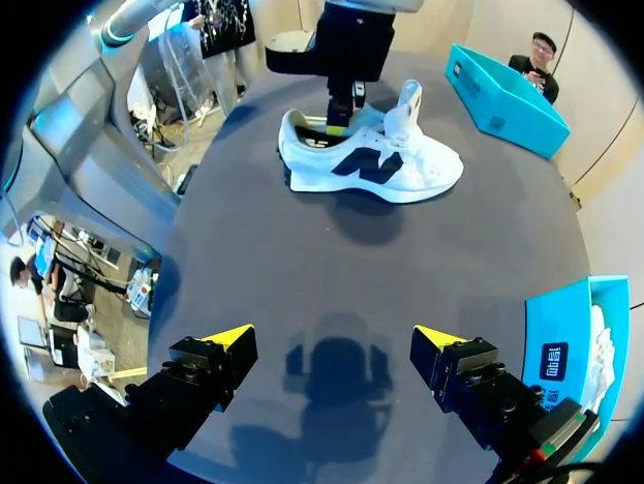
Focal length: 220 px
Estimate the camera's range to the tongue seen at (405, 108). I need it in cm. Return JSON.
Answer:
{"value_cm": 20.1}
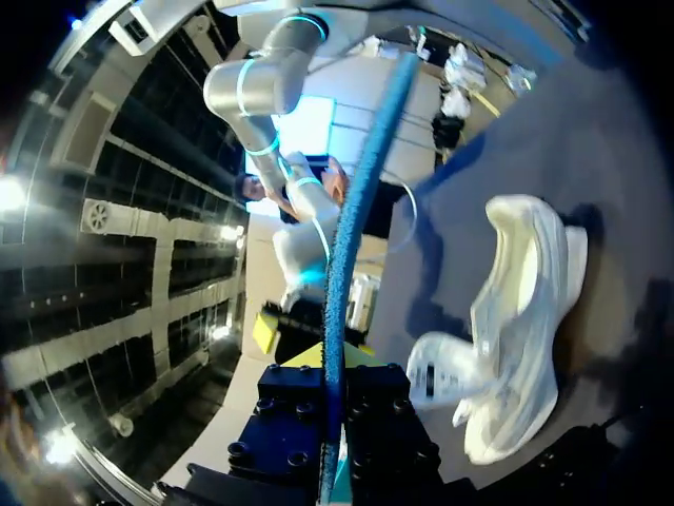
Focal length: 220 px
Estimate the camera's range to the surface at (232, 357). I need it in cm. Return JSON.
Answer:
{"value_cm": 576.5}
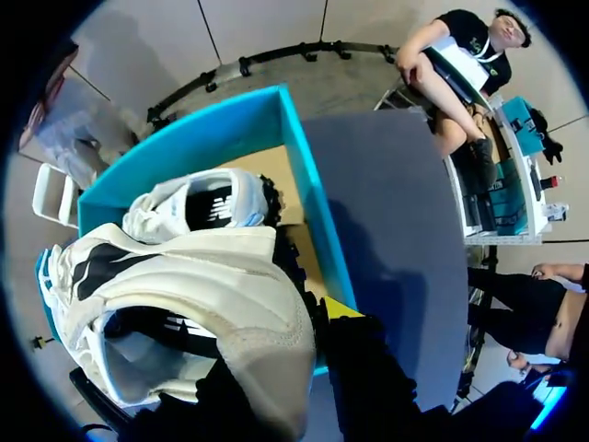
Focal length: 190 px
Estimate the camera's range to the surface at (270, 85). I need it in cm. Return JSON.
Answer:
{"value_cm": 112.5}
